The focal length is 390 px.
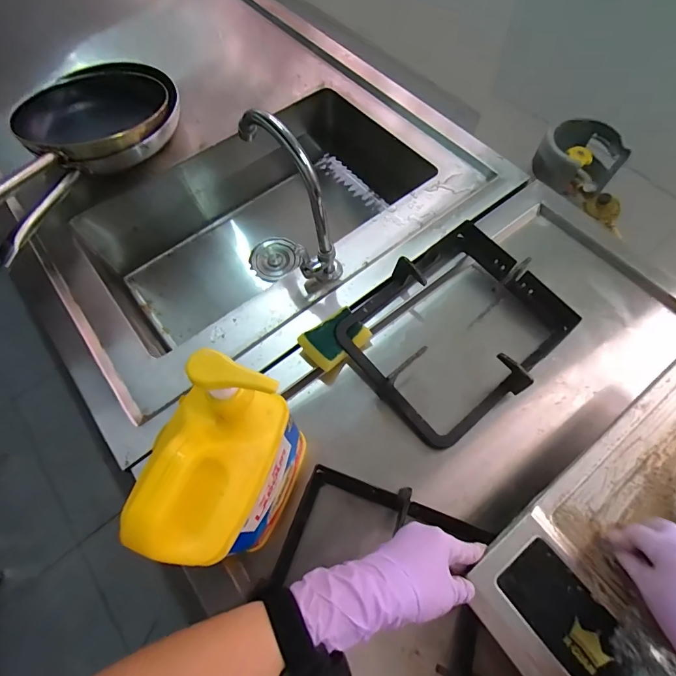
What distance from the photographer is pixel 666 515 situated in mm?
391

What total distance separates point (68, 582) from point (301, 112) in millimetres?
1441

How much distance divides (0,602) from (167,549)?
1.371m

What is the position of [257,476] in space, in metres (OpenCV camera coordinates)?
(-0.065, 0.112, 0.315)

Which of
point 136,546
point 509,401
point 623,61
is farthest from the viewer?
point 623,61

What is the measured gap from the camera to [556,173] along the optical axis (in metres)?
0.924

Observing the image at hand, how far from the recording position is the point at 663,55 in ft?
4.389

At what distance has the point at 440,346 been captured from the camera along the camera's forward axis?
63.5 cm

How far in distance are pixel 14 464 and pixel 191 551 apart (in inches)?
52.50

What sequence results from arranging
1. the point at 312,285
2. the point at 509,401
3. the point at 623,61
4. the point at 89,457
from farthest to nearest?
the point at 623,61
the point at 89,457
the point at 312,285
the point at 509,401

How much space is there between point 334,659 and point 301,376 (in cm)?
32.2

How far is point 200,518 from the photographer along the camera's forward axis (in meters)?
0.279

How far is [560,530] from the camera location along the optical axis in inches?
15.32

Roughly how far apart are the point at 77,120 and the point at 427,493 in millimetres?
927

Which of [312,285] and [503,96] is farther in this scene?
[503,96]

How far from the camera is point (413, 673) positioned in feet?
1.363

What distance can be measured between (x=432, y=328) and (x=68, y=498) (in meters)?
1.248

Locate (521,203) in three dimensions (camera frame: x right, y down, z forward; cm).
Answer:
(31.7, -23.4, 67.0)

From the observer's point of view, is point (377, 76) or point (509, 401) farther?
point (377, 76)

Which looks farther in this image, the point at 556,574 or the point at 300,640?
the point at 556,574

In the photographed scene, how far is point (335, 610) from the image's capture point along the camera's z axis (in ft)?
0.909

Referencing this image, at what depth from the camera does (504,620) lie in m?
0.358

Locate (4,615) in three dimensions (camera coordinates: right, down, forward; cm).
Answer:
(-94.7, 78.8, 109.9)
